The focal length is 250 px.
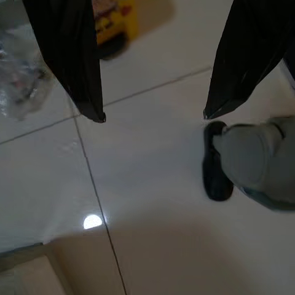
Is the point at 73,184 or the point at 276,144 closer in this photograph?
the point at 276,144

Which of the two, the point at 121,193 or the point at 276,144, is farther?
the point at 121,193

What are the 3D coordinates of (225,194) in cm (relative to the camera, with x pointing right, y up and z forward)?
(17.0, -10.3, 56.0)

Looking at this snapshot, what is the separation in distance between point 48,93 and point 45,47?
0.520 meters

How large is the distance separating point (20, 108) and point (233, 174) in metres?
0.468

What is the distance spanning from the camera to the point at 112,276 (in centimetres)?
58.8

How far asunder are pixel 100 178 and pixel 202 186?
23.8cm

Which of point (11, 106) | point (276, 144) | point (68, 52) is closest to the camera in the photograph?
point (68, 52)

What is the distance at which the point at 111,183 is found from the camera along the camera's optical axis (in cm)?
58.2

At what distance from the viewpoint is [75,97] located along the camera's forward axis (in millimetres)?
81

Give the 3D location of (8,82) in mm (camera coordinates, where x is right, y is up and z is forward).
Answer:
(-304, 144, 528)

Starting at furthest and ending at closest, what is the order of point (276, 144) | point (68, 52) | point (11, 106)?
point (11, 106) > point (276, 144) > point (68, 52)

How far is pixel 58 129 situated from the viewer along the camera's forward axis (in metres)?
0.560

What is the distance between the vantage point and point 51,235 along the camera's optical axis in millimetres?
574

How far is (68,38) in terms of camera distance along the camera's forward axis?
65 millimetres

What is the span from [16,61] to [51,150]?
0.685ft

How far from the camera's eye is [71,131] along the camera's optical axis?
56.3 cm

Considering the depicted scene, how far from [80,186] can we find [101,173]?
57 mm

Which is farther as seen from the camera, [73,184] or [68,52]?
[73,184]

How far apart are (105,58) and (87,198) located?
0.326 meters

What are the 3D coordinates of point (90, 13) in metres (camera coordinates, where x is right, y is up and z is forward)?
(-0.017, 0.040, 0.073)

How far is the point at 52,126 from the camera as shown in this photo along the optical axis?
1.830 feet

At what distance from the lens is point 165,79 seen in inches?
22.17
